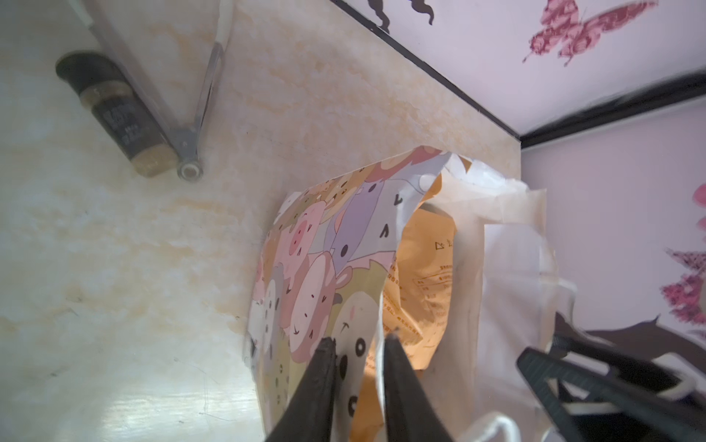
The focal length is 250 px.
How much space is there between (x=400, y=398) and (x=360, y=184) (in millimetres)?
108

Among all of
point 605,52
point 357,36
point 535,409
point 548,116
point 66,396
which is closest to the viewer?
point 535,409

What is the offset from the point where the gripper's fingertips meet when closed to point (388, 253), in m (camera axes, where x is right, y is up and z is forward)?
(0.013, 0.035, 0.002)

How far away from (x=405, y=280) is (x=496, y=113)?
714mm

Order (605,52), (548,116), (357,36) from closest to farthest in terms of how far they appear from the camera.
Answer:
(357,36) < (605,52) < (548,116)

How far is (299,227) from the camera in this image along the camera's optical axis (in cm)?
20.1

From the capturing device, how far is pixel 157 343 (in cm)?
25.5

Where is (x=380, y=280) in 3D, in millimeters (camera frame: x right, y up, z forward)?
(9, -24, 93)

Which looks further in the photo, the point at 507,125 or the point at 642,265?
the point at 507,125

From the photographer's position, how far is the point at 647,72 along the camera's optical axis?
528 mm

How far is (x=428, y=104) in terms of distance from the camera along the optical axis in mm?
521

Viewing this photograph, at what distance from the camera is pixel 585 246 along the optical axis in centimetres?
60.9

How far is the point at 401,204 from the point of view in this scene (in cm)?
10.7

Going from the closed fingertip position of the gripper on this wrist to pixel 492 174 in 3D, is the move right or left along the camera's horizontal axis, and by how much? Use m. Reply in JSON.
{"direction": "right", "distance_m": 0.088}

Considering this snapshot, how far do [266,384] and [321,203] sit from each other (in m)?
0.12

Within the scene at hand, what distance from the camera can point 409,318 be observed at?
15.0 cm

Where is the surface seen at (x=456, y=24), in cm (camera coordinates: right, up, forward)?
(19.5, 34.0, 48.4)

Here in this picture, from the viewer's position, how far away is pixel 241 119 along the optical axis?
0.32 m

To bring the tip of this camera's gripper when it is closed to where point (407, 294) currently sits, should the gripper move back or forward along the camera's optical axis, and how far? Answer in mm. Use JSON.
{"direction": "forward", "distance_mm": 71}

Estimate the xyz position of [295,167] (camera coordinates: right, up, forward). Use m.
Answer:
(-0.088, 0.058, 0.353)

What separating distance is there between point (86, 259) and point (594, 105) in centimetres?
100.2

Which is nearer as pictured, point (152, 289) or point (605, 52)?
point (152, 289)

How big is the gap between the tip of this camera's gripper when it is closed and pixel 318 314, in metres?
0.03

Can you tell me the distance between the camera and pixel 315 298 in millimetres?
130

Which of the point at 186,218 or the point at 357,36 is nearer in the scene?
the point at 186,218

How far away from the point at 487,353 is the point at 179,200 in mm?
333

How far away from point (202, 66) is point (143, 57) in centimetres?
5.6
